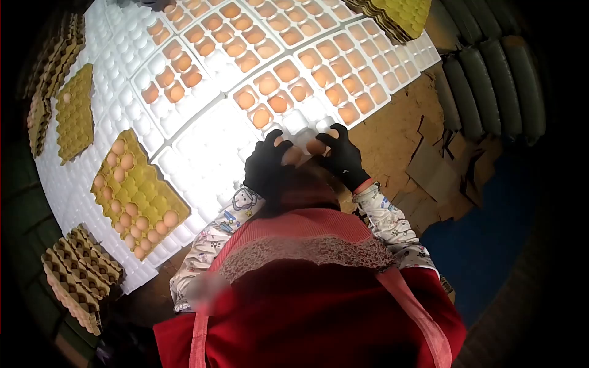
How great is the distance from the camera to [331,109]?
42.9 centimetres

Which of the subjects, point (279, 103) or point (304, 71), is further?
point (279, 103)

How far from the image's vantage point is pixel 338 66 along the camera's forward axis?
443mm

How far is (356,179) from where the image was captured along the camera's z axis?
368mm

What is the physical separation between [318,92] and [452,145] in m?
1.70

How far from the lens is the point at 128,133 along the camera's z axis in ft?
1.17

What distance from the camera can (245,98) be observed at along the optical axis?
432 mm

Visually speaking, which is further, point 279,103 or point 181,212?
point 279,103

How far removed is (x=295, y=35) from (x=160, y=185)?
1.748 feet

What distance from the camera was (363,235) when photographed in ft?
0.86

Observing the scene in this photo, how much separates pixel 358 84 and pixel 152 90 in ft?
1.88

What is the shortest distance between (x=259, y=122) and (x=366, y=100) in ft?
1.02

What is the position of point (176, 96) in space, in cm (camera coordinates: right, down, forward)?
(-28.7, -21.0, 38.9)

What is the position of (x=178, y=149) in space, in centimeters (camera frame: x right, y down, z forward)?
(-27.5, -7.2, 41.1)

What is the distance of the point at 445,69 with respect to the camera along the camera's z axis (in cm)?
104.3

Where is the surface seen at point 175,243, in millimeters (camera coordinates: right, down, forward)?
(-342, 196, 475)

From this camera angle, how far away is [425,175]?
140.6 centimetres

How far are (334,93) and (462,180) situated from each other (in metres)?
1.94

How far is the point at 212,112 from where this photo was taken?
0.40 m

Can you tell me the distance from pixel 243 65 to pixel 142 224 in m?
0.51
